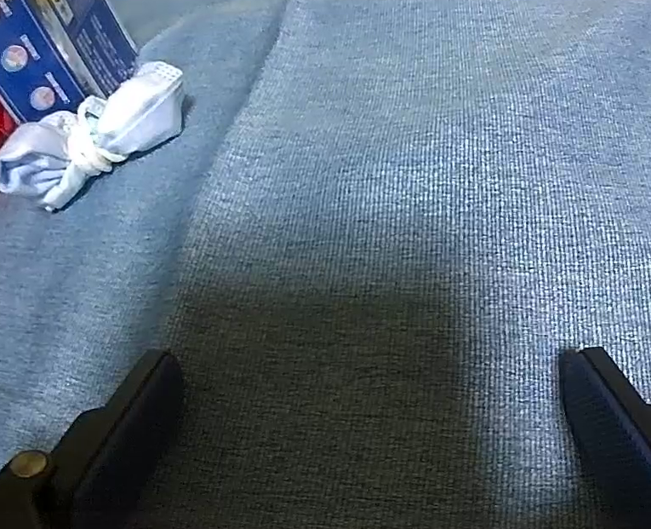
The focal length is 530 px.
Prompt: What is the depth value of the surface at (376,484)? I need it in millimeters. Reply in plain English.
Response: The surface at (376,484) appears at a camera distance of 103 millimeters.

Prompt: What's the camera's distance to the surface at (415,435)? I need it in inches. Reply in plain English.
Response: In camera coordinates, the surface at (415,435) has a depth of 4.2 inches.

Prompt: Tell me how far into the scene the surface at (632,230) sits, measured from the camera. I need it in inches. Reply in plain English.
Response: The estimated depth of the surface at (632,230) from the camera is 4.9 inches.

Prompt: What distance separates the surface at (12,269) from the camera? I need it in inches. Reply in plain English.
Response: The surface at (12,269) appears at a camera distance of 6.7 inches.

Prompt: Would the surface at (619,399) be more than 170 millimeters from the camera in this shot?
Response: no

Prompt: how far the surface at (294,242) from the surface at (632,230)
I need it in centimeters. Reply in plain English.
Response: Measured point to point, the surface at (294,242) and the surface at (632,230) are 9.3 centimeters apart.

